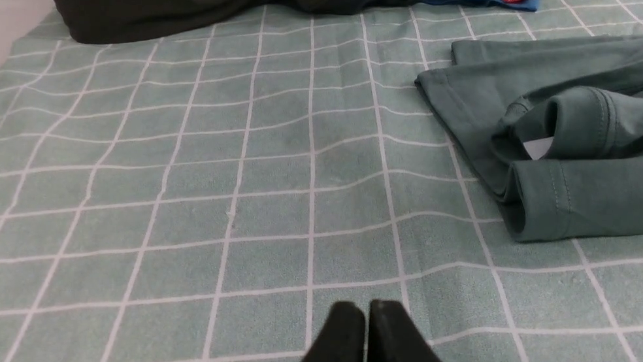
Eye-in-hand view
The estimated distance from the surface at (616, 140) to the surface at (516, 163) is 49 mm.
The surface at (516, 163) lies at roughly 292 mm from the camera.
The distance from the camera to the surface at (409, 5) is 571 mm.
The range from the camera to the surface at (214, 168) is 390 mm.
The picture puts the surface at (33, 272) at a depth of 329 mm.
From where the picture was taken, the surface at (613, 312) is about 266 mm away.
Between the surface at (616, 140) and the surface at (172, 48), the more distant from the lens is the surface at (172, 48).
